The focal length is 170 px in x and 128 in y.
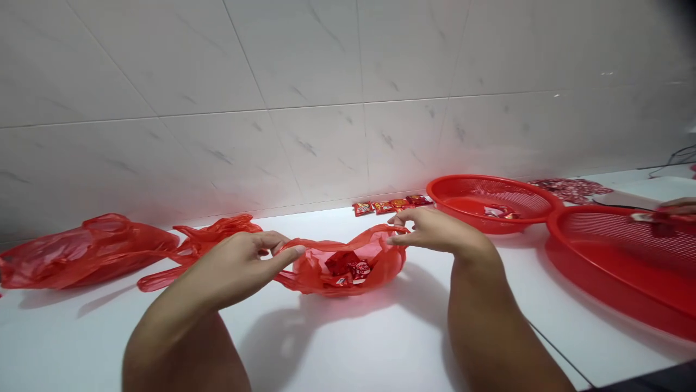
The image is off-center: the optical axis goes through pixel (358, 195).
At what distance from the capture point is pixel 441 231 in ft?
0.718

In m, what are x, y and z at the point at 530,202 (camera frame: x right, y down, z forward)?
(0.644, 0.034, 0.642)

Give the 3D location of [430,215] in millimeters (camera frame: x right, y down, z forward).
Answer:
(100, 37, 241)

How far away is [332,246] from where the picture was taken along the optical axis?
0.303 metres

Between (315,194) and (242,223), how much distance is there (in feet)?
0.874

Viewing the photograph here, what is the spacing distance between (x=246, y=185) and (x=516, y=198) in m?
1.005

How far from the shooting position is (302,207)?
68.9 centimetres

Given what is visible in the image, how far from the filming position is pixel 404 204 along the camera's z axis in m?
0.663

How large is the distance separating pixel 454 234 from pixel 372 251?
11.01 inches

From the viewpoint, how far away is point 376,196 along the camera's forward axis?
0.713 meters

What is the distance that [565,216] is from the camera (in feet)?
1.311

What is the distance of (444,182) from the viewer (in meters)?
0.597

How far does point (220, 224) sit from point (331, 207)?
0.375 m

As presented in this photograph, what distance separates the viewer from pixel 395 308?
343 millimetres

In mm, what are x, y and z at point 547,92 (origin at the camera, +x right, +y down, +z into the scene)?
(601, -437, 546)

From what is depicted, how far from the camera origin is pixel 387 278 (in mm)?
326

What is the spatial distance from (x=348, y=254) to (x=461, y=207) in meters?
0.465
